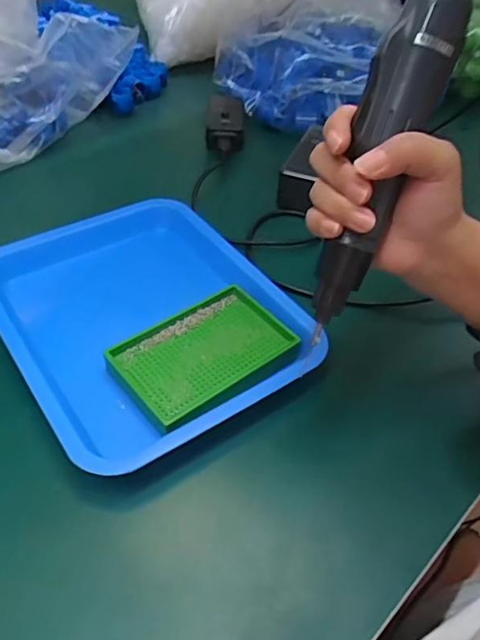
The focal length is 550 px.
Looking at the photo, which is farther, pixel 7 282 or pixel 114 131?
pixel 114 131

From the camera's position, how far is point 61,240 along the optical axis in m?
0.56

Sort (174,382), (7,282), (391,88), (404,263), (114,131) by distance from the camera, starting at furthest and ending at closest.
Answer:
(114,131) → (7,282) → (174,382) → (404,263) → (391,88)

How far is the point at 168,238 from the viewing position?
607mm

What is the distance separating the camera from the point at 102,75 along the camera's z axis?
81.9 cm

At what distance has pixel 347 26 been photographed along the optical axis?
2.702ft

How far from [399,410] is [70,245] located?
36.1 cm

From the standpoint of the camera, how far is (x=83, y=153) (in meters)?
0.74

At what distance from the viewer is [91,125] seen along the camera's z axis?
0.80 m

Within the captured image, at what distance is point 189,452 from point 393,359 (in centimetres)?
20.8

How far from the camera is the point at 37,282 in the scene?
21.60 inches

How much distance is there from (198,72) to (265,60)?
18.8 centimetres

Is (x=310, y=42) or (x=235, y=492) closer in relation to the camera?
(x=235, y=492)

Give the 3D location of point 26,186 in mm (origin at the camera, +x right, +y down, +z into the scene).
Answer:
(-267, -166, 695)

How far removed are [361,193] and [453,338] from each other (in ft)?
0.83

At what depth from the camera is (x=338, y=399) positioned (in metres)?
0.45

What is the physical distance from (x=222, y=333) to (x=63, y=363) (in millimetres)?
143

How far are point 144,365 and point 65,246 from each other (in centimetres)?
18.8

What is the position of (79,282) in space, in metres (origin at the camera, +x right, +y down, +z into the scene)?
(-0.165, -0.038, 0.574)

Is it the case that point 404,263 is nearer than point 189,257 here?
Yes

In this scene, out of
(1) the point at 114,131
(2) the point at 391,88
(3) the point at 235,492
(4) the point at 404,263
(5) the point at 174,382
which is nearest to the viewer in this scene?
(2) the point at 391,88

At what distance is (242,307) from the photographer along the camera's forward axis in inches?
19.77

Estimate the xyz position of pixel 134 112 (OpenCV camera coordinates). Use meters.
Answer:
(-0.161, -0.315, 0.839)
